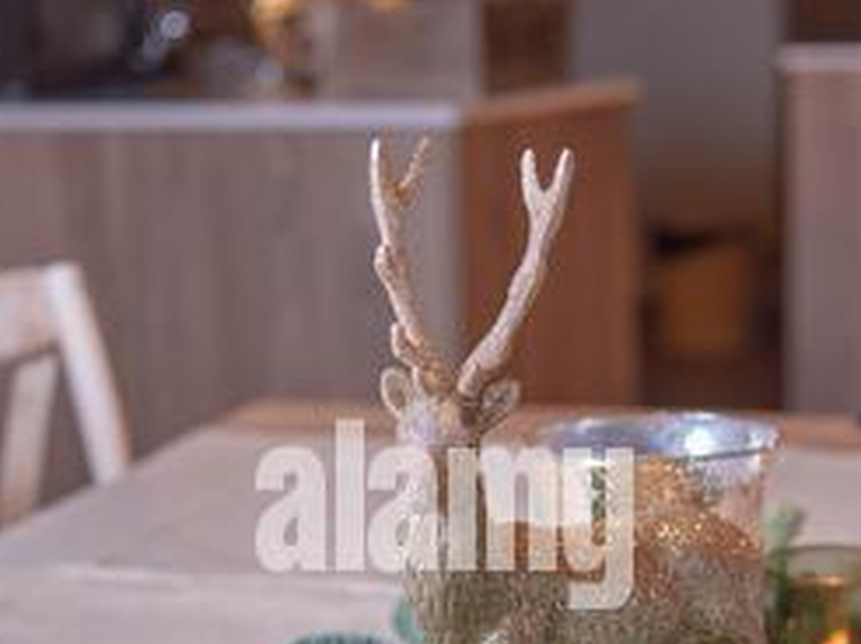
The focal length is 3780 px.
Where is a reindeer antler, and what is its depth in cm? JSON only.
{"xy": [397, 267], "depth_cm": 152.3}
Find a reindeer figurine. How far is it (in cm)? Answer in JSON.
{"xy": [526, 596], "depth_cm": 158.8}
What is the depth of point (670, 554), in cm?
163.1
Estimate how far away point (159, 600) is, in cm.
211.9
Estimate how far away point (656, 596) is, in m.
1.626
